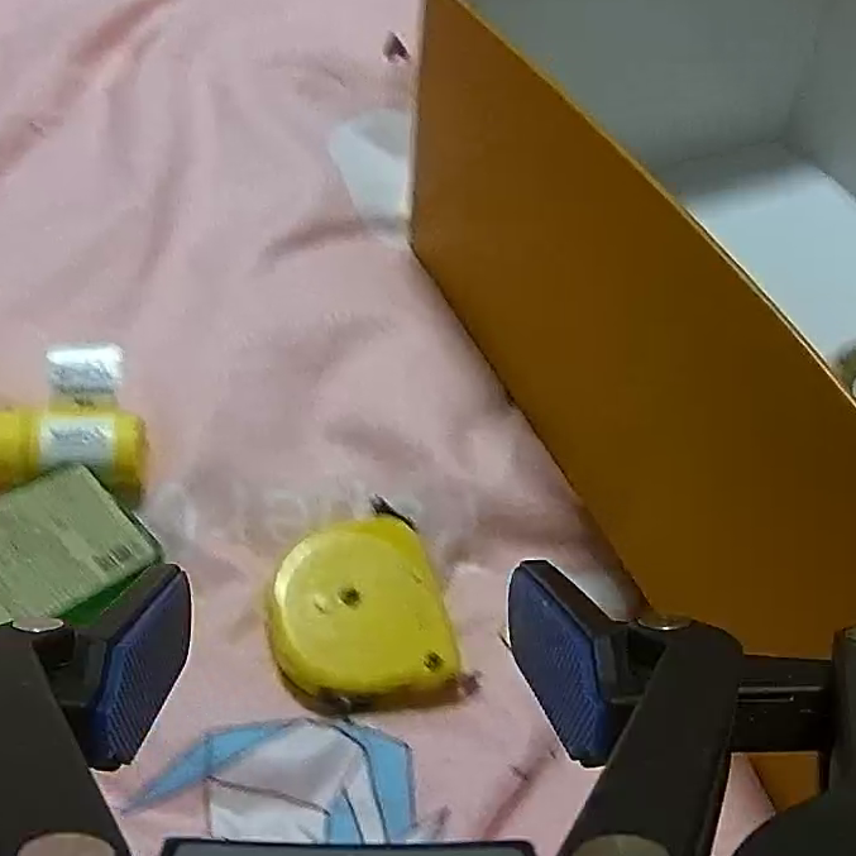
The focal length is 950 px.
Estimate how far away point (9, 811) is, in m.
0.066
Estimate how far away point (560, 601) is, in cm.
12.0
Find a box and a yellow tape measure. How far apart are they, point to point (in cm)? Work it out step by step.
Box: at (597, 325), depth ≈ 24.8 cm
Yellow tape measure: at (363, 622), depth ≈ 25.4 cm
Offset across the image ≈ 10.3 cm
Depth offset = 25.4 - 24.8 = 0.6 cm
Total distance = √(offset across the image² + depth offset²) = √(10.3² + 0.6²) = 10.3 cm
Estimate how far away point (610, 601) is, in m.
0.273
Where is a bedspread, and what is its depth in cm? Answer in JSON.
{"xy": [91, 85], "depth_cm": 40.9}
